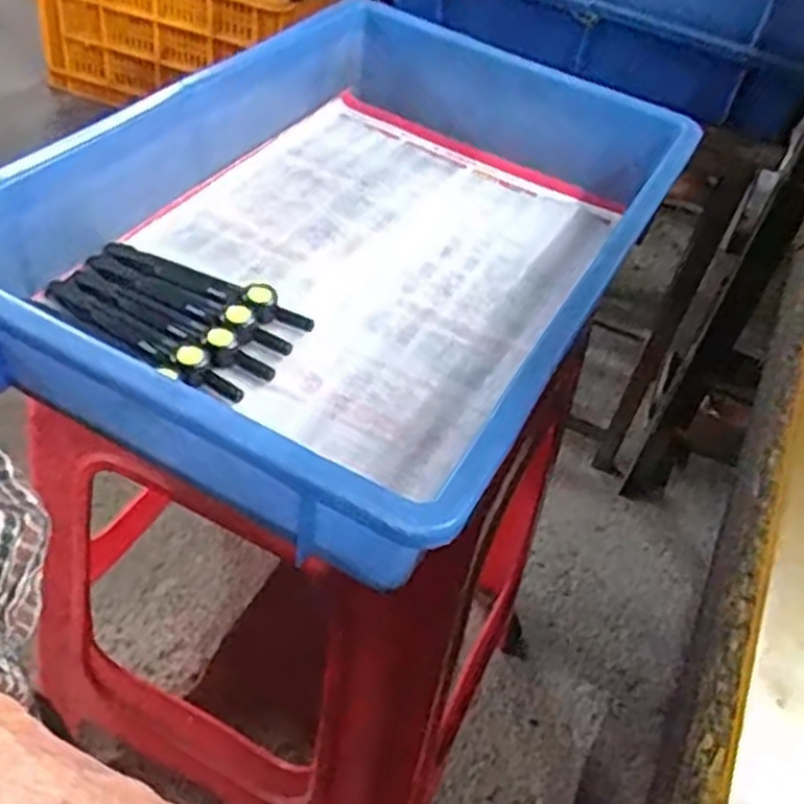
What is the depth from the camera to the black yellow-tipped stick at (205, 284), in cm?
47.7
